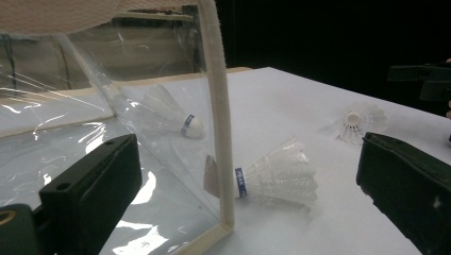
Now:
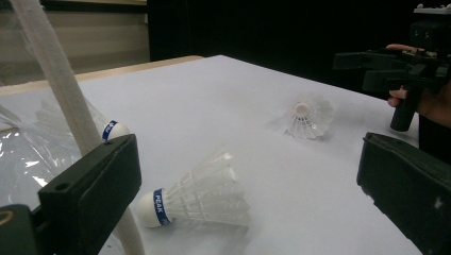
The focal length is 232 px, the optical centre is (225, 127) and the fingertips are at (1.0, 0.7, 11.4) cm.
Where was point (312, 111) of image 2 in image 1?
[363, 120]
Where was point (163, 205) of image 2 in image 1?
[243, 179]
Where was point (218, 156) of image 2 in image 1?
[291, 144]
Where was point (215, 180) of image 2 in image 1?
[289, 161]
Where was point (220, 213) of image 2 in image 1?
[291, 189]
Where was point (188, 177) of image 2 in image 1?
[264, 160]
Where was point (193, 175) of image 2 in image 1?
[268, 157]
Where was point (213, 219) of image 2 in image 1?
[283, 196]
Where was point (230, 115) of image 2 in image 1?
[284, 119]
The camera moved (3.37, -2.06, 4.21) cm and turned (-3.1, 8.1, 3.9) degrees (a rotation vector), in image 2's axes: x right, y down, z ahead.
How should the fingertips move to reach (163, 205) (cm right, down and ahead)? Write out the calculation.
In image 1: (243, 179)
Lens distortion: small
Without the rotation = (243, 179) rotated by (3.1, -8.1, -3.9) degrees = (213, 166)
Disparity in x = 213 - 163 = 50 px
Pixels from centre = 213 - 225 = -12 px
Depth = (focal length · move right - pixels from centre · move ahead) / disparity = (232 · 3.37 - (-12) · 4.21) / 50 = (781.84 - (-50.52)) / 50 = 832.36 / 50 = 16.6 cm
Right of the camera = (x - centre x) · depth / focal length = (163 - 225) · 16.6 / 232 = -4.4 cm
Down from the camera = (y - centre y) · depth / focal length = (205 - 127) · 16.6 / 232 = 5.6 cm
From the fingertips = (right, down, depth) - fingertips = (-4.4, 5.6, 16.6) - (1.0, 0.7, 11.4) = (-5.4, 4.9, 5.2) cm
Between the fingers? no
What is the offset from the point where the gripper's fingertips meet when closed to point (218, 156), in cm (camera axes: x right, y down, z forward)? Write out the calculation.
In image 1: (291, 144)
Lens distortion: small
Without the rotation = (291, 144) rotated by (3.1, -8.1, -3.9) degrees = (257, 128)
Disparity in x = 257 - 218 = 39 px
Pixels from centre = 257 - 225 = 32 px
Depth = (focal length · move right - pixels from centre · move ahead) / disparity = (232 · 3.37 - 32 · 4.21) / 39 = (781.84 - 134.72) / 39 = 647.12 / 39 = 16.6 cm
Right of the camera = (x - centre x) · depth / focal length = (218 - 225) · 16.6 / 232 = -0.5 cm
Down from the camera = (y - centre y) · depth / focal length = (156 - 127) · 16.6 / 232 = 2.1 cm
From the fingertips = (right, down, depth) - fingertips = (-0.5, 2.1, 16.6) - (1.0, 0.7, 11.4) = (-1.5, 1.4, 5.2) cm
Between the fingers? no
